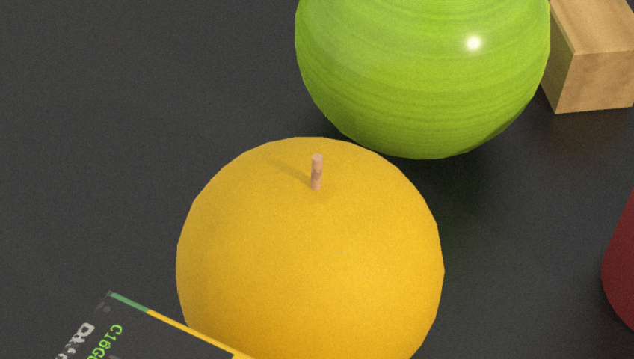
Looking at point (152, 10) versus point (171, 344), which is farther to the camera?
point (152, 10)

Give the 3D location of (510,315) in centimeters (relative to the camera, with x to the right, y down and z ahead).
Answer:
(5.6, 3.9, 28.3)

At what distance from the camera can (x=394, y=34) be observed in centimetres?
27.2

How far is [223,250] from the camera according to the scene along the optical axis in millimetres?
226

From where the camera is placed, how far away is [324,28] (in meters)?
0.284

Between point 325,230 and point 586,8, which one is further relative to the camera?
point 586,8

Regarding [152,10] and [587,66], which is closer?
[587,66]

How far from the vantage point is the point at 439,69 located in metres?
0.273

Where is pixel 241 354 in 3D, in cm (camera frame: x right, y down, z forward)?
(-1.5, 3.4, 18.9)

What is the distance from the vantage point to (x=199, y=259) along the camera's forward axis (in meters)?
0.231

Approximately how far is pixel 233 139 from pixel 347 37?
6.5 cm

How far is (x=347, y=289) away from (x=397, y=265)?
0.014 metres

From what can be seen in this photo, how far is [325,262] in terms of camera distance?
0.220 m

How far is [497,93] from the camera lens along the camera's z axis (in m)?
0.281

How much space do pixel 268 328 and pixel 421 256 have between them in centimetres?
4.0

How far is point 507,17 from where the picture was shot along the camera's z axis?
0.904 feet

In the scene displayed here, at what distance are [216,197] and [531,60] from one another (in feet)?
0.352
